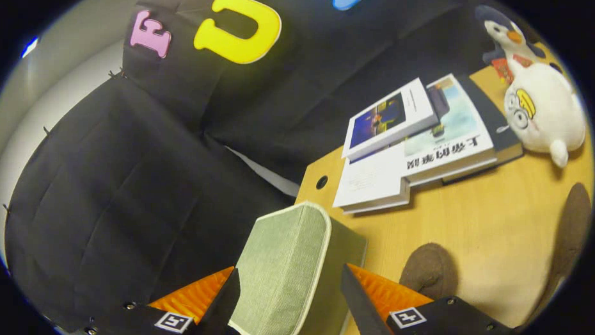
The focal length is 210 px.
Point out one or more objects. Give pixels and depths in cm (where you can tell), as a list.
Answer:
- wooden table [469,228]
- green fabric box [291,270]: 26.1 cm
- black cloth wall [130,190]: 76.6 cm
- plush penguin [537,107]

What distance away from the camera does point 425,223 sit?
29.8 cm

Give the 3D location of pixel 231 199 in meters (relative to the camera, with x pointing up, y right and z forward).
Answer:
(-0.184, -0.336, 1.027)

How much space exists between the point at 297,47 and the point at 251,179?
80.7 centimetres

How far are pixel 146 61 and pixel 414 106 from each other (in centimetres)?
125.2

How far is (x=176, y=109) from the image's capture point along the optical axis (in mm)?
1037

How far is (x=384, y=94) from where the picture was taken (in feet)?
1.949

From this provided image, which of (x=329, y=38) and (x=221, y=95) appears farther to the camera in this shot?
(x=221, y=95)

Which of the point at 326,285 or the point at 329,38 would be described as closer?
the point at 326,285

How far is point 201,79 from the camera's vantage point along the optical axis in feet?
2.639

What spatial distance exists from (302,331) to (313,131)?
30.02 inches

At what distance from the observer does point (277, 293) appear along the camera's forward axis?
0.235 meters

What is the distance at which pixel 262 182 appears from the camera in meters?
1.164

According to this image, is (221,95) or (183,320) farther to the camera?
(221,95)

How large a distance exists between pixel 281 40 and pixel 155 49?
70.2 cm

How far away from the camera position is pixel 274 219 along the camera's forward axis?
0.411m

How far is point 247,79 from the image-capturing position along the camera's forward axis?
0.741 m

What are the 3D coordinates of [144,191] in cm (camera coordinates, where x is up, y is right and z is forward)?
(-11.1, -72.9, 80.5)
